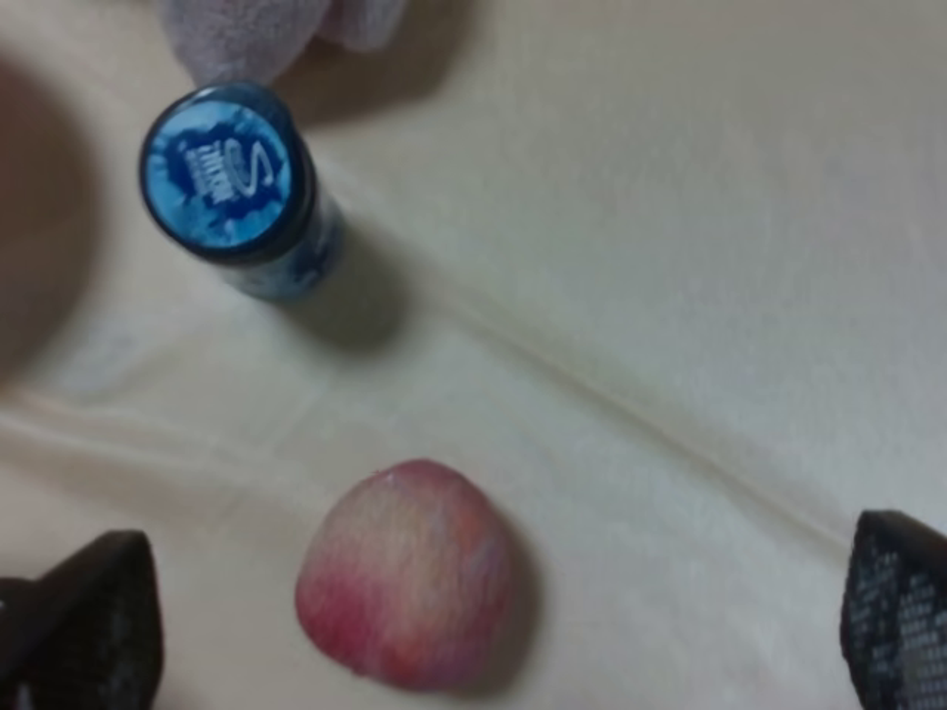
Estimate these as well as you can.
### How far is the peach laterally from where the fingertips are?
2 centimeters left.

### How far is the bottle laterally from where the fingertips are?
7 centimeters left.

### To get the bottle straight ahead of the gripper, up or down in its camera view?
Up.

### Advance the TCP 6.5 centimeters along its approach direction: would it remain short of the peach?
Yes.

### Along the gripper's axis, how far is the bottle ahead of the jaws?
Around 15 centimeters.

